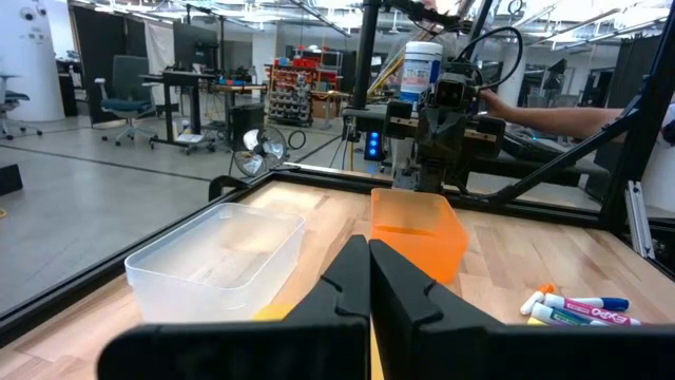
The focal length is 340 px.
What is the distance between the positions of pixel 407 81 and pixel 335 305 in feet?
3.214

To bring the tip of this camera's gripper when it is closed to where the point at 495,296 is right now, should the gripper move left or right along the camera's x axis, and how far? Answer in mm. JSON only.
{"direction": "right", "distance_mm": 192}

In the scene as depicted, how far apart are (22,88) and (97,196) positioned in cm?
276.4

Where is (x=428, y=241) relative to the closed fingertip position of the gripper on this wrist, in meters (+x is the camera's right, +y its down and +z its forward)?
(0.102, 0.041, 0.325)

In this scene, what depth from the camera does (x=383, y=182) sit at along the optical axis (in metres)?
0.821

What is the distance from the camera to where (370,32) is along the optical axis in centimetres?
105.3

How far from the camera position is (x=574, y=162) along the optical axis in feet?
2.244

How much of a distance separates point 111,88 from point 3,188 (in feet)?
6.161

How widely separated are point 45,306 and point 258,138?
317.6 cm

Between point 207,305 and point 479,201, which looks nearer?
point 207,305

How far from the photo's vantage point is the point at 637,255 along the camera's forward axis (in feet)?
1.905

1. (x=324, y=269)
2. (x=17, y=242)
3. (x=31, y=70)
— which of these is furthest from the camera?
(x=31, y=70)

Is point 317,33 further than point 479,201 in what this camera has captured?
Yes

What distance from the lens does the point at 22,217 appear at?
7.200 ft

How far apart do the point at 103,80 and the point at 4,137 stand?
4.067 feet

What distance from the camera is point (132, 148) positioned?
155.63 inches

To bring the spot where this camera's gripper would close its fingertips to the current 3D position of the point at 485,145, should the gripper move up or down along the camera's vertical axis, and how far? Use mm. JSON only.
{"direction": "up", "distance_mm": 100}

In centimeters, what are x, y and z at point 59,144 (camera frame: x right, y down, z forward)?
(-321.7, -56.6, 386.9)

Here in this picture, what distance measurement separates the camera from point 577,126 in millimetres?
695

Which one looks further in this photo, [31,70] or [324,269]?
[31,70]

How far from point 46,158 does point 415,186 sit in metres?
4.030

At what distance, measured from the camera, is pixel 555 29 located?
4.144m

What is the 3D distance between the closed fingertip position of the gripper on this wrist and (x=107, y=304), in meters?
0.376

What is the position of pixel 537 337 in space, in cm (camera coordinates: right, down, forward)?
(2.1, 1.5, 3.6)

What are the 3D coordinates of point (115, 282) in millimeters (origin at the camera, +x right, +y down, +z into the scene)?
(-264, 104, 397)

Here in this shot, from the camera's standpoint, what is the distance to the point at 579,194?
83.2cm

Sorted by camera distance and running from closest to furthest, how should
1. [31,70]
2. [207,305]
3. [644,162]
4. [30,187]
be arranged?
1. [207,305]
2. [644,162]
3. [30,187]
4. [31,70]
